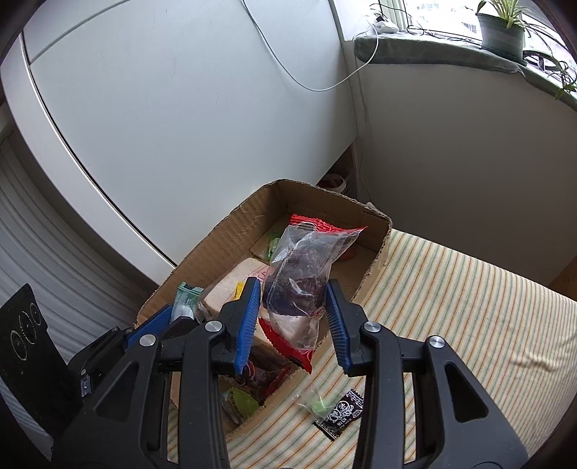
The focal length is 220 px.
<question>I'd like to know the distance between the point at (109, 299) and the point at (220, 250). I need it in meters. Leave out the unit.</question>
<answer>0.329</answer>
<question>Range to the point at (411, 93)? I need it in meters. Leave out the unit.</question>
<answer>0.425</answer>
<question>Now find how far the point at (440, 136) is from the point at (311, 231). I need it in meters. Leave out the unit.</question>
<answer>0.560</answer>
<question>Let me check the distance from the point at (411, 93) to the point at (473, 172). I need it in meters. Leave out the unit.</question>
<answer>0.275</answer>
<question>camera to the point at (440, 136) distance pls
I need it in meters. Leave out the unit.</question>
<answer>0.453</answer>
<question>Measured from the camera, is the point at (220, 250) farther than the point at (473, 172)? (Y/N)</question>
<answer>N</answer>
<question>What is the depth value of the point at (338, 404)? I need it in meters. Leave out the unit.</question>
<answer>0.146</answer>
